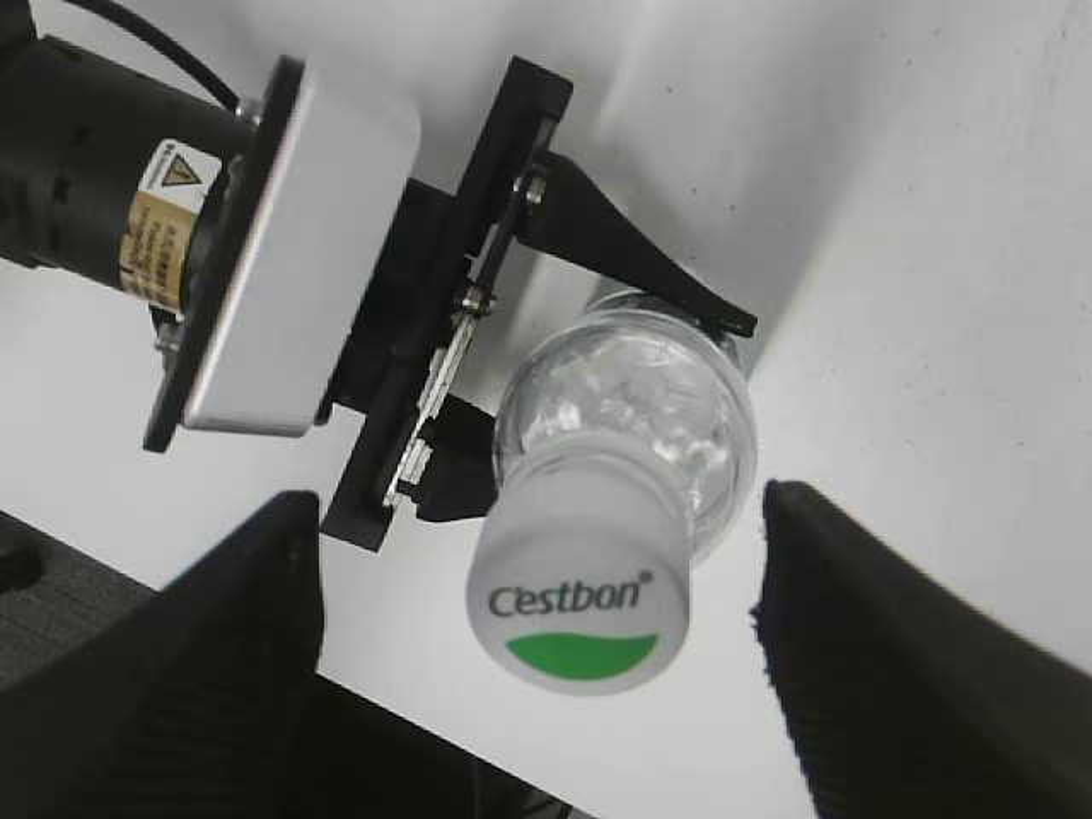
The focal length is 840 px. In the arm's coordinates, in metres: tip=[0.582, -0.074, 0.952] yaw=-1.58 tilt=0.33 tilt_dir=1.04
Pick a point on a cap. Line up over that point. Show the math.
Cap: at (582, 591)
Going straight down, the gripper lands at: (542, 553)
Gap right in the image ~ 0.007 m
Gap up in the image ~ -0.001 m
Image right, in the arm's axes = (cos(yaw), sin(yaw)) = (cos(-1.58), sin(-1.58)) = (-0.009, -1.000)
Image up, in the arm's axes = (-sin(yaw), cos(yaw)) = (1.000, -0.009)
Move = gap right * image right + gap up * image up = 0.007 * (-0.009, -1.000) + (-0.001) * (1.000, -0.009) = (-0.001, -0.007) m
Target = tip + move = (0.582, -0.074) + (-0.001, -0.007) = (0.581, -0.081) m
Distance to move = sqrt((-0.001)**2 + (-0.007)**2) = 0.007 m
Already lined up (within 0.02 m)? 0.007 < 0.02, so yes
